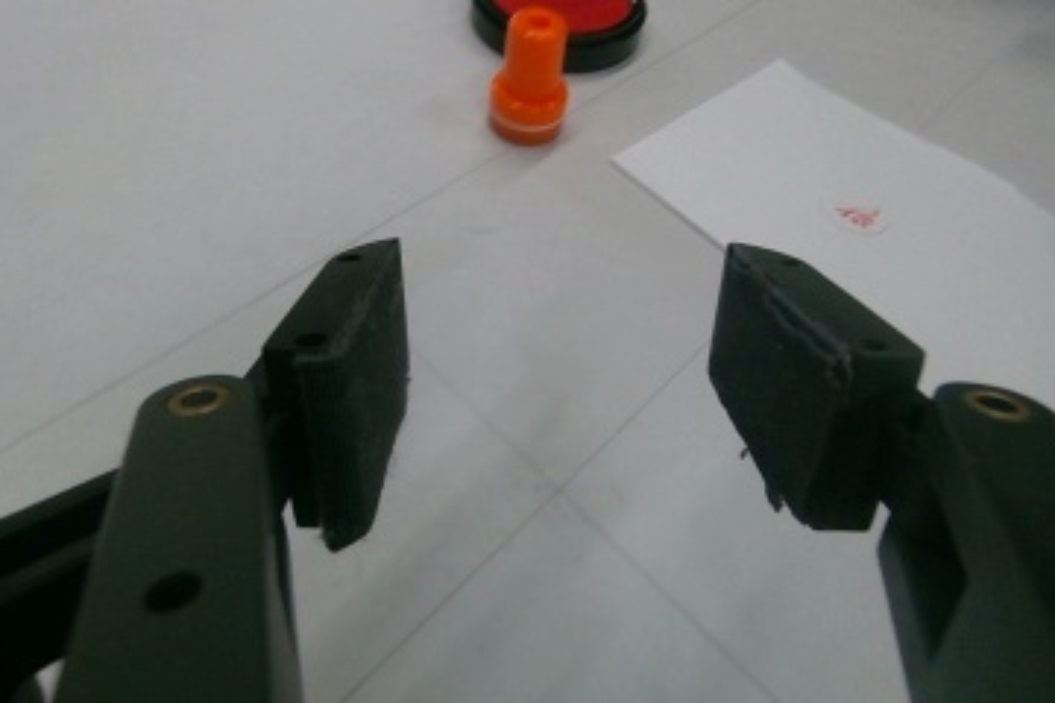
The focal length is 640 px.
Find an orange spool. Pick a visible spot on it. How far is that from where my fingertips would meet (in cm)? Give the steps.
Where the fingertips would meet: pixel (546, 324), depth ≈ 10.8 cm
Orange spool: pixel (528, 83), depth ≈ 19.9 cm
Forward = object depth - fingertip depth = 19.9 - 10.8 = 9.1 cm
Right of the fingertips ≈ -0.2 cm
Down from the fingertips ≈ -8.0 cm
Total distance = sqrt(forward^2 + right^2 + down^2) = sqrt(9.1^2 + (-0.2)^2 + (-8.0)^2) = 12.1 cm
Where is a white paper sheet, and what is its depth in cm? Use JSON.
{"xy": [792, 174], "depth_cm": 21.9}
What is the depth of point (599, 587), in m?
0.138
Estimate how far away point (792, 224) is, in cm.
20.5
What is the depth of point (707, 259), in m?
0.193
